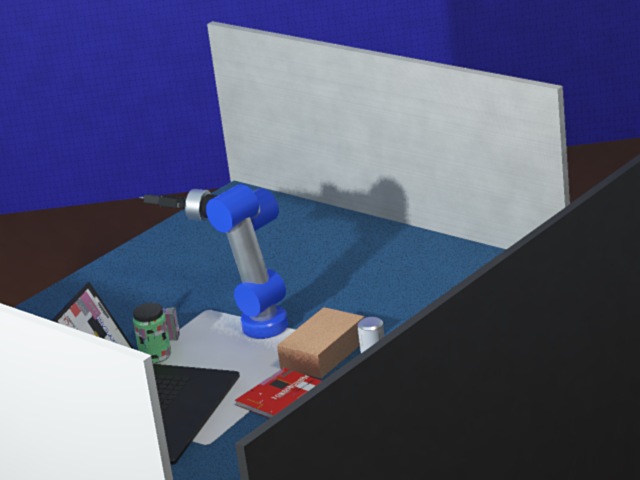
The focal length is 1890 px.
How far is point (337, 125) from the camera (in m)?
4.643
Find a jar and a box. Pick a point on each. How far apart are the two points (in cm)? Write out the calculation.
Jar: pixel (151, 331), depth ≈ 410.6 cm
Box: pixel (320, 343), depth ≈ 401.9 cm
Offset in the image plane ≈ 36.9 cm
Depth offset = 410.6 - 401.9 = 8.7 cm
Distance = √(offset in the image plane² + depth offset²) = √(36.9² + 8.7²) = 37.9 cm
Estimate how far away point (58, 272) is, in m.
6.162
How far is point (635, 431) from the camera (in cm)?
428.7
